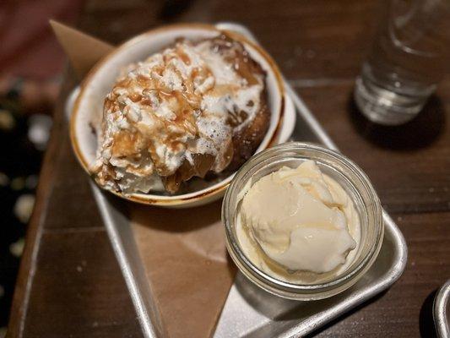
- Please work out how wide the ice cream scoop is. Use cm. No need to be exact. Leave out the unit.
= 7
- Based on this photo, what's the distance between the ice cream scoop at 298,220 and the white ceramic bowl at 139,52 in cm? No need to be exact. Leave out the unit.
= 17
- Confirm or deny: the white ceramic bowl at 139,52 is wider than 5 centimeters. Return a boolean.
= true
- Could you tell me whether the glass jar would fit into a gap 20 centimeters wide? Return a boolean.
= true
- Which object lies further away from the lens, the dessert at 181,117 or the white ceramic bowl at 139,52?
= white ceramic bowl
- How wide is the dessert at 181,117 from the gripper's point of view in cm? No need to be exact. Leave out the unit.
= 8
